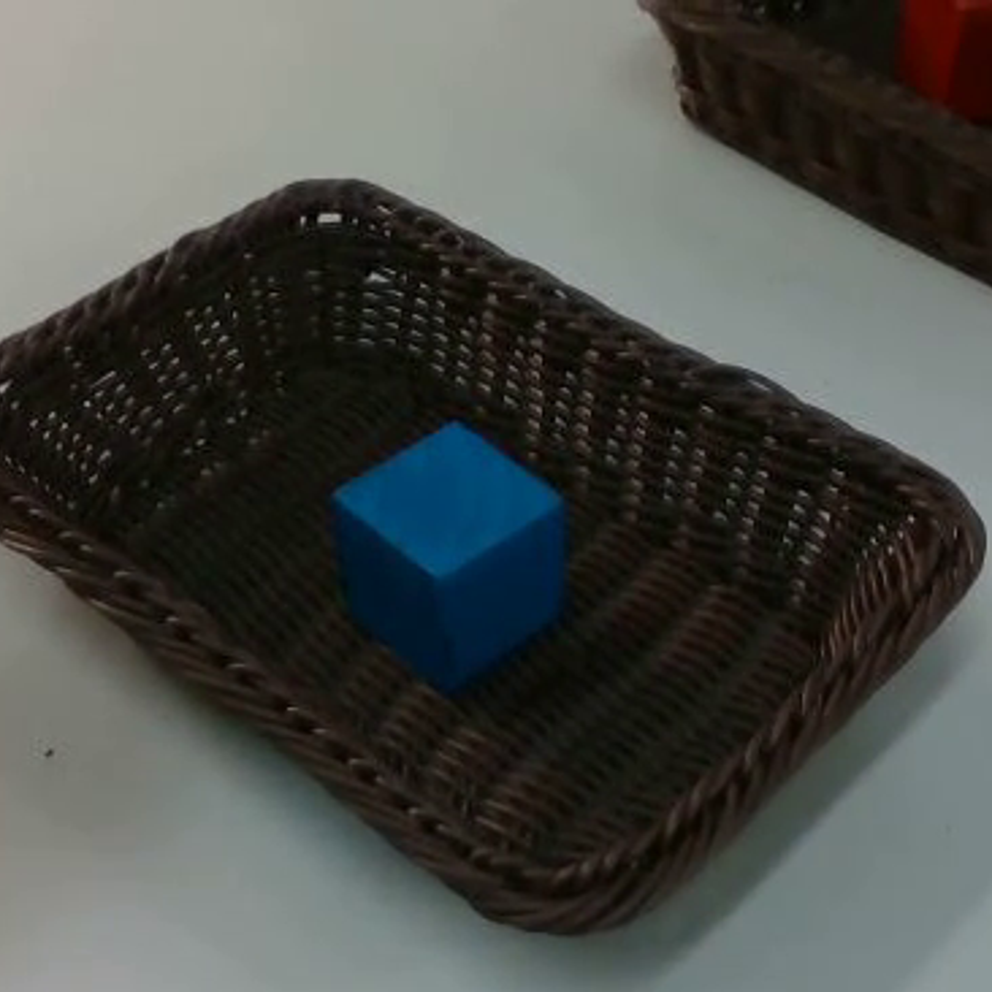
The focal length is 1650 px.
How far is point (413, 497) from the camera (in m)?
0.480
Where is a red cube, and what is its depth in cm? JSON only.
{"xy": [985, 50], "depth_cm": 65.1}
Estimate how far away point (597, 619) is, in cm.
51.4
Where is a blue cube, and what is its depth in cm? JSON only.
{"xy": [448, 551], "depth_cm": 46.5}
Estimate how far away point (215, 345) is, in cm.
57.8
